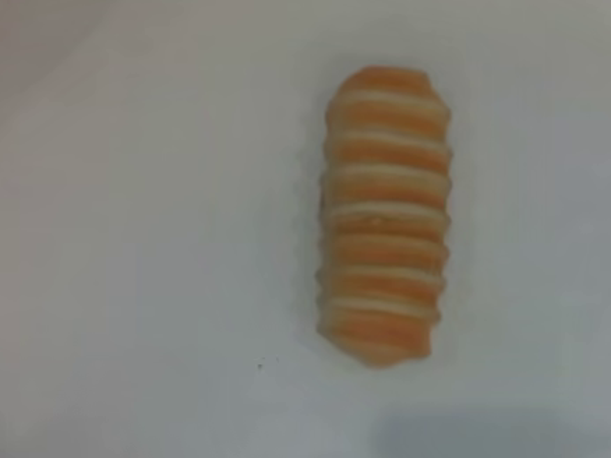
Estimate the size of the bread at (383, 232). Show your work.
Real size ≈ 14.6 cm
Edges: (378, 366), (391, 68)
Size in pixels = √((391 − 378)² + (366 − 68)²) = 298 px
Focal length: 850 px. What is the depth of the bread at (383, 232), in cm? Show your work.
Depth = focal length × real size ÷ size in pixels = 850 × 14.6 ÷ 298 = 41.6 cm
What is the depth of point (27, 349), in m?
0.416
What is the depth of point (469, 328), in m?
0.430
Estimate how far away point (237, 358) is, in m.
0.421
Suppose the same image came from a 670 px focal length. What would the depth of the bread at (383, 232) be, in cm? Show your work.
Depth = focal length × real size ÷ size in pixels = 670 × 14.6 ÷ 298 = 32.8 cm
